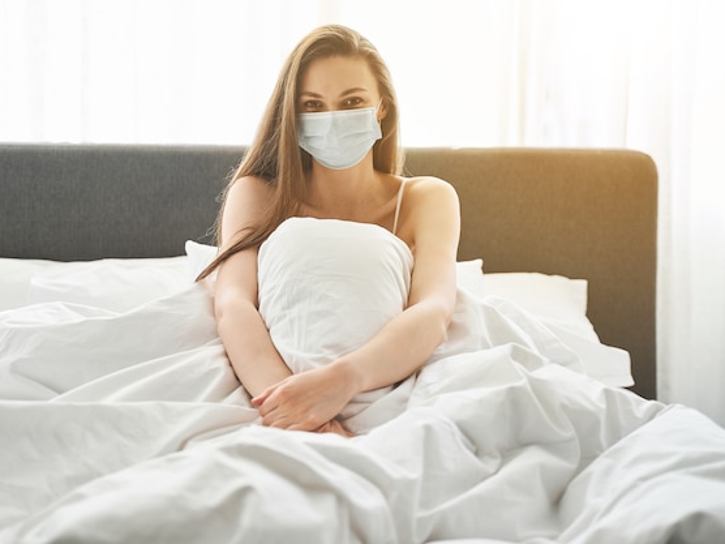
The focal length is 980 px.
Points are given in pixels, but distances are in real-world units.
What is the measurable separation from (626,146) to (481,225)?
70 cm

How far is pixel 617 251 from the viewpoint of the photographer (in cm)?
248

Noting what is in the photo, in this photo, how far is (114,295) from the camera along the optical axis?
2112 mm

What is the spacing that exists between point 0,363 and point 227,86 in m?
1.49

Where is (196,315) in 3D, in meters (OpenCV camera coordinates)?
(-0.30, 0.08, 1.76)

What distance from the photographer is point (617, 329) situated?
98.1 inches

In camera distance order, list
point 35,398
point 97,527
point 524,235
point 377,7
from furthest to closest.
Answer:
point 377,7
point 524,235
point 35,398
point 97,527

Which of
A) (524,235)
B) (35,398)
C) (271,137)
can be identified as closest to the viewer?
(35,398)

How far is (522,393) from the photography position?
1299mm

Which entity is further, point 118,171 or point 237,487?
point 118,171

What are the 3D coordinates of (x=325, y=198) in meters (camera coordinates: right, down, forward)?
(-0.08, -0.16, 2.10)

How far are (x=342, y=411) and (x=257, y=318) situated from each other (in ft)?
0.82

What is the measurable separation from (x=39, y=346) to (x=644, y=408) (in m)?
0.96

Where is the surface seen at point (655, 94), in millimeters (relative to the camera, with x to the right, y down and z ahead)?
(848, -514, 2861)

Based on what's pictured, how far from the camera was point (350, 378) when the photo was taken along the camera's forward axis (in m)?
1.50

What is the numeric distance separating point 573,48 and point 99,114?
1.40 metres

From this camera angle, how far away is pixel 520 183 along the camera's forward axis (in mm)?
2472

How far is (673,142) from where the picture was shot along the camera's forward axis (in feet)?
9.42

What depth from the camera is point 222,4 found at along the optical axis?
113 inches

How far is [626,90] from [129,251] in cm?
151

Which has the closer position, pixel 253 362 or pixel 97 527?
pixel 97 527

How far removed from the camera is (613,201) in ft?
8.11
